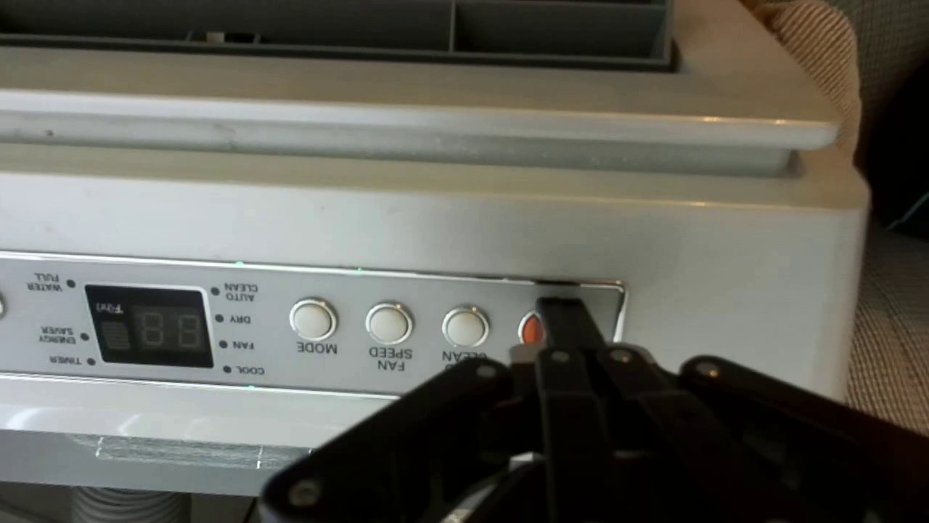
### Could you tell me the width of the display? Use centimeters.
Maybe 3.9 cm.

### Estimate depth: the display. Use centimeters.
That's 18.1 cm.

